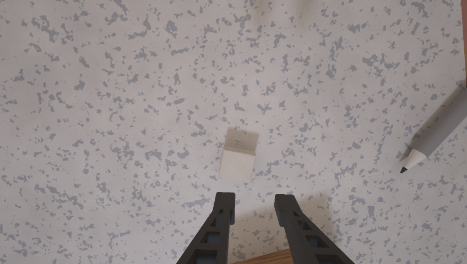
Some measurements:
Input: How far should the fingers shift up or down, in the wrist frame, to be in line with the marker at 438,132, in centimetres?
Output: 2.2 cm up
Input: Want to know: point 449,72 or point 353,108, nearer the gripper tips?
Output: point 353,108
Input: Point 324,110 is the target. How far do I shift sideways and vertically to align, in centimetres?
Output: 6.3 cm to the right / 3.8 cm up
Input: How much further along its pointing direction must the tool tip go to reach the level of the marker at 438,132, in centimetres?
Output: around 7.3 cm
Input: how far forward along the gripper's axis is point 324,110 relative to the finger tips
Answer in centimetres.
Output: around 8.0 cm
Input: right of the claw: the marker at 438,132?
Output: yes
